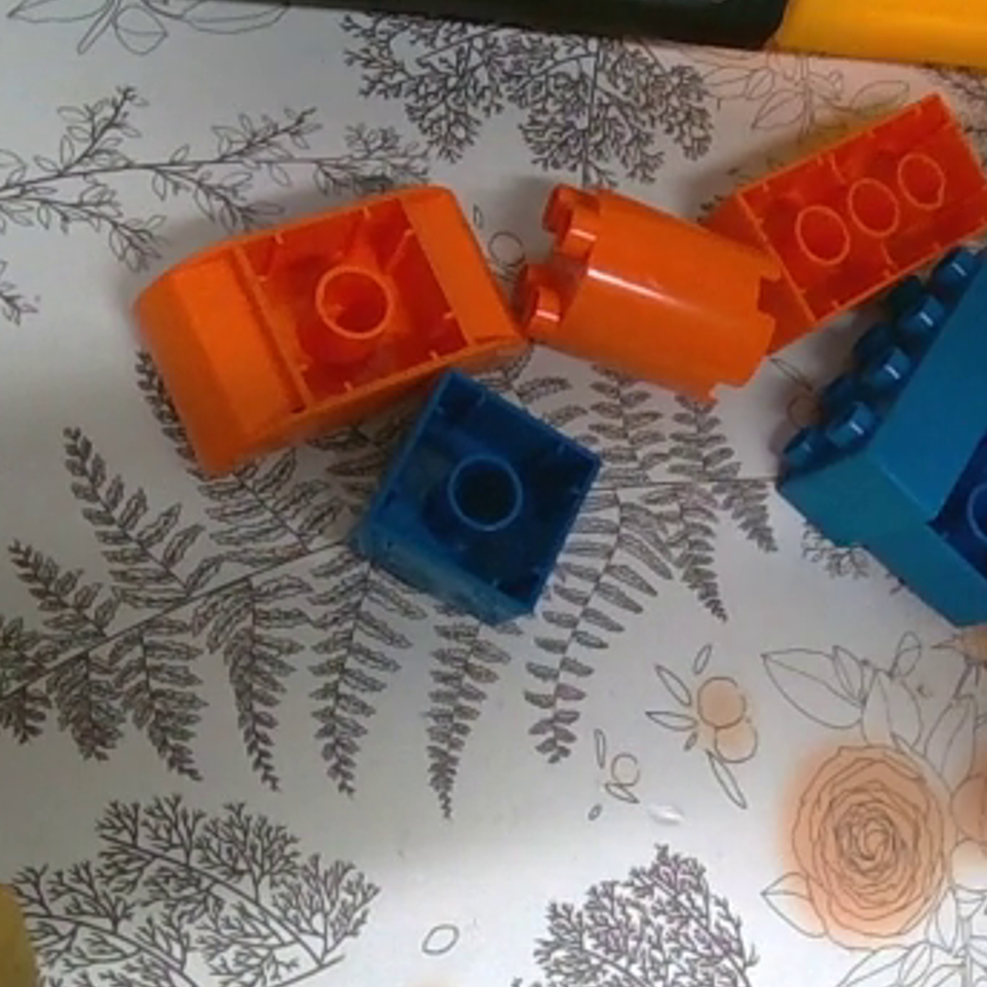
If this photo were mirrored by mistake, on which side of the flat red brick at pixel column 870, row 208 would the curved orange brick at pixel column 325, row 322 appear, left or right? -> right
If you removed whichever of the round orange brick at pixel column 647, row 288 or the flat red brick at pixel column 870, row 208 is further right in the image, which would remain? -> the round orange brick
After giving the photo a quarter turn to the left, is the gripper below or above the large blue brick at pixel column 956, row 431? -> below
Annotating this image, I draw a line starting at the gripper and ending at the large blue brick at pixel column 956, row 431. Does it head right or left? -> right
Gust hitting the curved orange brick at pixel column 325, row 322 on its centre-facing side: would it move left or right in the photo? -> left
